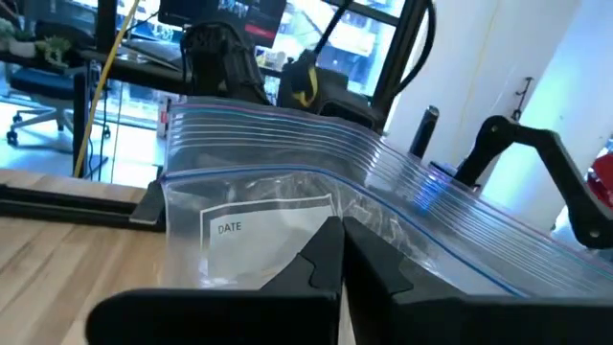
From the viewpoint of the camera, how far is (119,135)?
9.402 feet

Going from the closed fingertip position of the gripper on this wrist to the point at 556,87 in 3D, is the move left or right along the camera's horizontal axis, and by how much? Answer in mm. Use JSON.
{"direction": "right", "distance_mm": 2042}

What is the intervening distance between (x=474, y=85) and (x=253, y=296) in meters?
3.374

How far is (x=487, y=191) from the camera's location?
10.125 feet

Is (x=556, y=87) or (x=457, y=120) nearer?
(x=556, y=87)

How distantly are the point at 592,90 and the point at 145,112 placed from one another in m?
4.005

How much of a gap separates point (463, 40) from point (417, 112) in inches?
28.57

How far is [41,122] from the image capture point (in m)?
2.510

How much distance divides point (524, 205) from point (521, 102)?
0.999 m

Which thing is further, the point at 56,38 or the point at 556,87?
the point at 556,87

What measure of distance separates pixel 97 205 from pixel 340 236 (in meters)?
0.720

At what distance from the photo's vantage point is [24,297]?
43.4 centimetres

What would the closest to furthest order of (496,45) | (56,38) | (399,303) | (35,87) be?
(399,303), (56,38), (35,87), (496,45)

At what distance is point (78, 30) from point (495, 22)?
10.166 ft

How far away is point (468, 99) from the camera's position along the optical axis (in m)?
2.943

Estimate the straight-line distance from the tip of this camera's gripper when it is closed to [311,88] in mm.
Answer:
189

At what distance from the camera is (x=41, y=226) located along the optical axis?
1.848ft

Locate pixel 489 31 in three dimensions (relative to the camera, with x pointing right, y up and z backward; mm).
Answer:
(1602, 1280, -2728)

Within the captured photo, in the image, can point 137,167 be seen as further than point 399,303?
Yes

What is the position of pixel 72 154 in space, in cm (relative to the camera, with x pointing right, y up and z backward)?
(-178.6, 15.5, -231.2)

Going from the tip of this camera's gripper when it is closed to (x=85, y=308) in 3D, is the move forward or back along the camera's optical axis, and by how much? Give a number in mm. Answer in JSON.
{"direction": "forward", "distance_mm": 334}

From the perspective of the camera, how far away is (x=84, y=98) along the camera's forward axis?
185.7cm

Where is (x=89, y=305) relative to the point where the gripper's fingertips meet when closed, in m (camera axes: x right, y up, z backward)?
(-0.332, -0.171, -0.340)

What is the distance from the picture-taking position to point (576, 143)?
8.267 ft

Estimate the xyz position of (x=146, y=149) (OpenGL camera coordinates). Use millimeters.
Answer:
(-1468, 237, -2773)

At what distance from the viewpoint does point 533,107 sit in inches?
106.30

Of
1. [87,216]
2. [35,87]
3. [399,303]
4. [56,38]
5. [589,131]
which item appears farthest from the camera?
[589,131]
